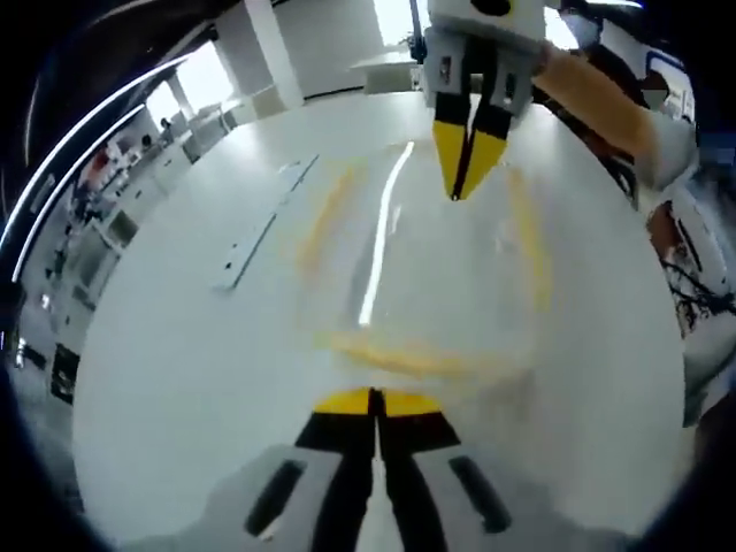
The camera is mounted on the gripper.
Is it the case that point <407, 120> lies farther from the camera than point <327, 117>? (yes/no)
No.
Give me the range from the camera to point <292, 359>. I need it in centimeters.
18.9 centimeters.
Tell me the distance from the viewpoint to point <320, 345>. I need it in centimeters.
19.3 centimeters.
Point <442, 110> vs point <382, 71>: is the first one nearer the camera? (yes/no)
Yes.
